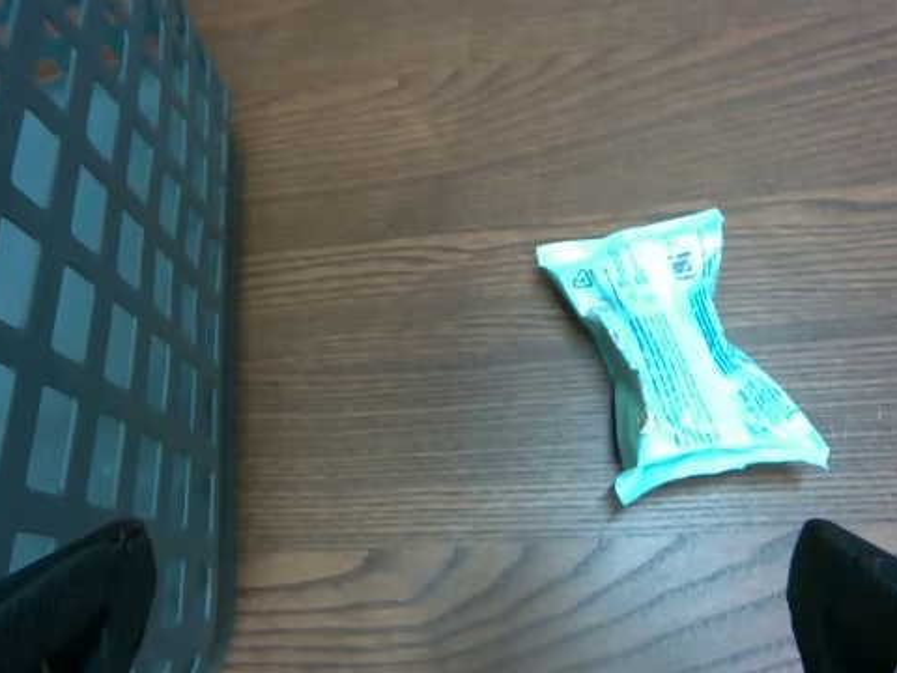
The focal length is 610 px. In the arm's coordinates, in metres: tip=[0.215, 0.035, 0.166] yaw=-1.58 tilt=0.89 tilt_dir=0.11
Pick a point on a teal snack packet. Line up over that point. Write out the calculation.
Teal snack packet: pixel (709, 419)
Going straight down, the gripper lands at: (517, 590)
Offset right in the picture ≈ 0.078 m
Offset up in the picture ≈ 0.060 m
Picture right, in the arm's axes = (cos(yaw), sin(yaw)) = (cos(-1.58), sin(-1.58)) = (-0.009, -1.000)
Picture up, in the arm's axes = (-sin(yaw), cos(yaw)) = (1.000, -0.009)
Move = offset right × picture right + offset up × picture up = 0.078 × (-0.009, -1.000) + 0.060 × (1.000, -0.009) = (0.059, -0.079) m
Goal = tip + move = (0.215, 0.035) + (0.059, -0.079) = (0.274, -0.044) m
Distance to move = √(0.059² + (-0.079)²) = 0.099 m
Already lined up (within 0.02 m)? 0.099 ≥ 0.02, so no
